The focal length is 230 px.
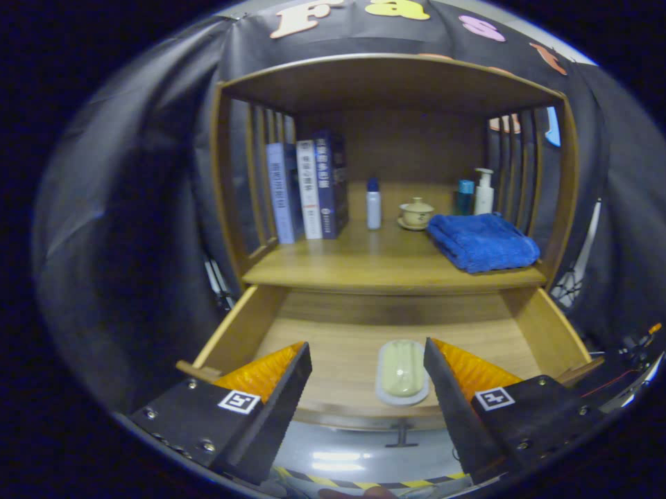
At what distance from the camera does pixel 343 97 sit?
39.8 centimetres

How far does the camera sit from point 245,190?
64.4 centimetres

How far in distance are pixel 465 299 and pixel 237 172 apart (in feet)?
2.375

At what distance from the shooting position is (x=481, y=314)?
0.352 m

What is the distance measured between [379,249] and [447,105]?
1.453 ft

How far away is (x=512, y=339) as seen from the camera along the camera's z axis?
0.893 ft

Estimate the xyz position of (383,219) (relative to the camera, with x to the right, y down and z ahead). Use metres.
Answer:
(0.140, -0.099, 0.627)

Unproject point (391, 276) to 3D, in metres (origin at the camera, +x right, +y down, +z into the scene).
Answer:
(0.088, 0.046, 0.334)

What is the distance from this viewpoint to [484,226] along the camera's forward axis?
38.3 centimetres

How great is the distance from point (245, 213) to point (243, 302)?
1.391 feet

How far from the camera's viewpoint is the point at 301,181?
18.30 inches

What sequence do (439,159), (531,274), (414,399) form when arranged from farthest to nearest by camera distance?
(439,159)
(531,274)
(414,399)

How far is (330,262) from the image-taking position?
398 mm

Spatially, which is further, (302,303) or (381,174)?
(381,174)

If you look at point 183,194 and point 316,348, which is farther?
point 183,194

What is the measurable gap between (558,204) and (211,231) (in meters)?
0.870

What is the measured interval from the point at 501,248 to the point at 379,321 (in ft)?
0.858

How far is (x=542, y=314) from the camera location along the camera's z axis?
9.15 inches

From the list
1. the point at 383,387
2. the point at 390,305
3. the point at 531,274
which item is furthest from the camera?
the point at 390,305

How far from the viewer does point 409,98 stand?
38.3 centimetres

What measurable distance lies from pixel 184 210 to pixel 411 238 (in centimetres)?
65.8

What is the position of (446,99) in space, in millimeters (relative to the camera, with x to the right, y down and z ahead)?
(227, -389, 345)
